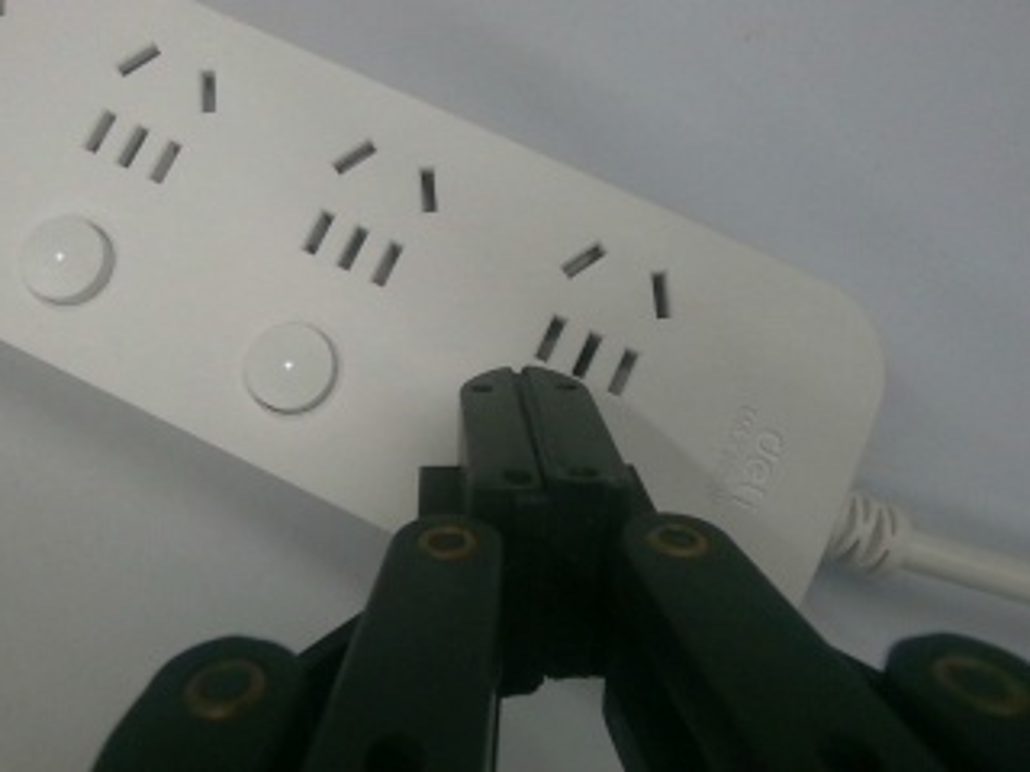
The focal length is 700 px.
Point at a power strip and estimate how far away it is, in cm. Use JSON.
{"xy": [210, 220], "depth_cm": 11.4}
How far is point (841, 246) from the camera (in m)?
0.14
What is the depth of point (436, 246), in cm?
11.3
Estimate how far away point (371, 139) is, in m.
0.12
